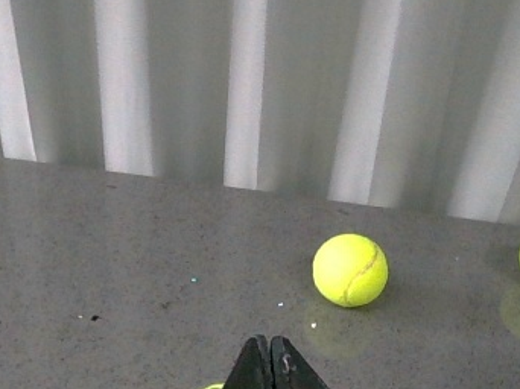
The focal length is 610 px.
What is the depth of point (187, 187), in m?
0.75
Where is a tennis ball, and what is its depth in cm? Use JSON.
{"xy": [350, 271], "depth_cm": 52.5}
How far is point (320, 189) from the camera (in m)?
0.74
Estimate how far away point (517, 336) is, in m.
0.54
